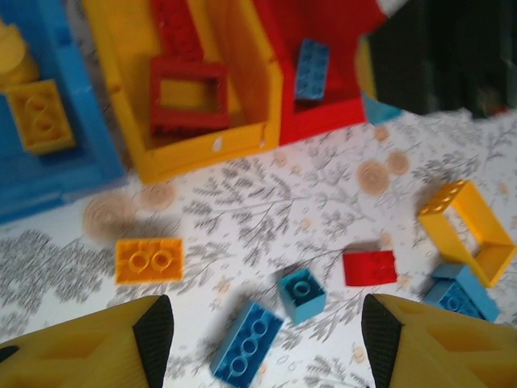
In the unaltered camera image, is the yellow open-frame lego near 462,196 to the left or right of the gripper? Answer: Right.
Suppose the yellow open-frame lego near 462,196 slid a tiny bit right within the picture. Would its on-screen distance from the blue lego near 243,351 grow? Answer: Yes.
